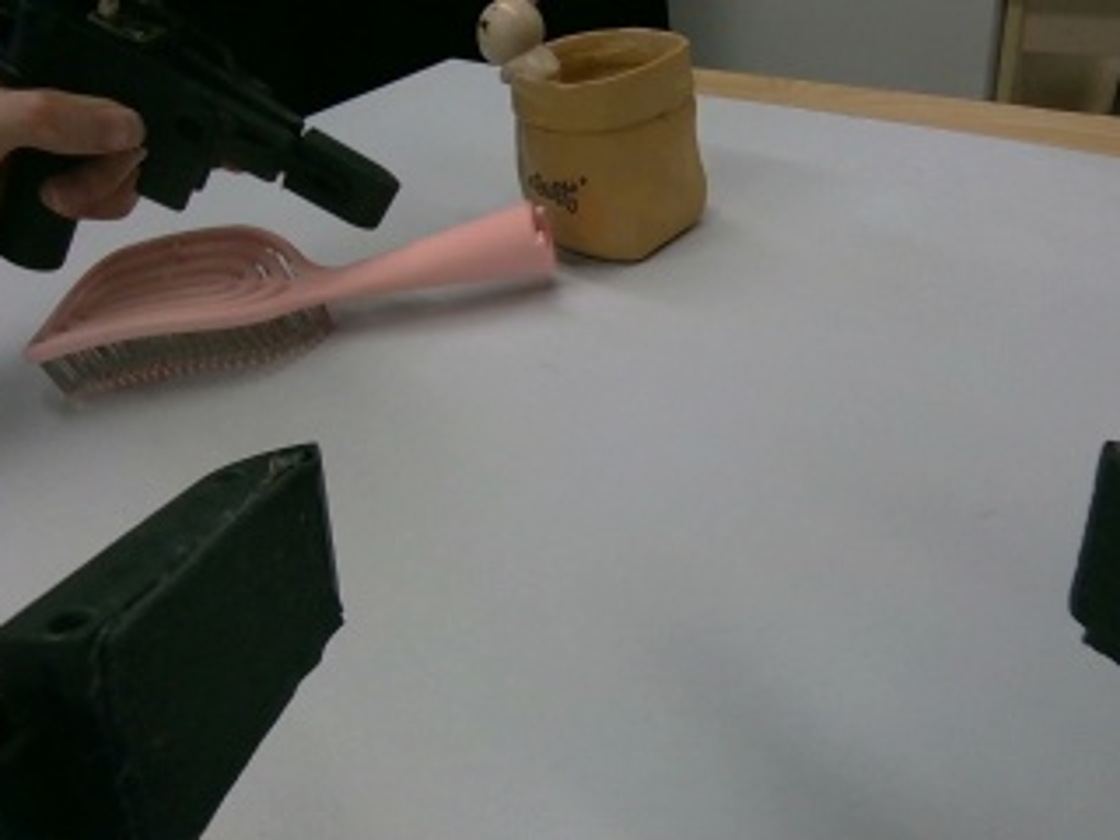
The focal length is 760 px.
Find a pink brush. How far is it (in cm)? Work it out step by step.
Pixel: (204, 302)
Opposite edges: (39, 331), (552, 237)
Size in pixels = √((552 - 39)² + (331 - 237)²) = 522 px
Actual size ≈ 20.5 cm
Depth = focal length × actual size / size in pixels = 760 × 20.5 / 522 = 29.8 cm
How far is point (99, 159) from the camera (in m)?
0.275
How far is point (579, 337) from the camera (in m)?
0.291
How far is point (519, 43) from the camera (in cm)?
29.8
